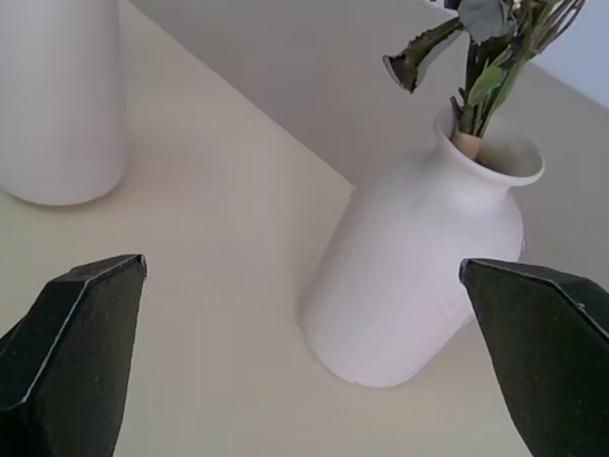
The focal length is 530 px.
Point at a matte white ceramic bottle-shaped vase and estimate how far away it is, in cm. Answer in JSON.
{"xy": [388, 300], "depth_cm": 23.8}
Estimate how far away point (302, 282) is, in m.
0.320
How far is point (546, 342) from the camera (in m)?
0.077
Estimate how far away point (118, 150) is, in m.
0.315
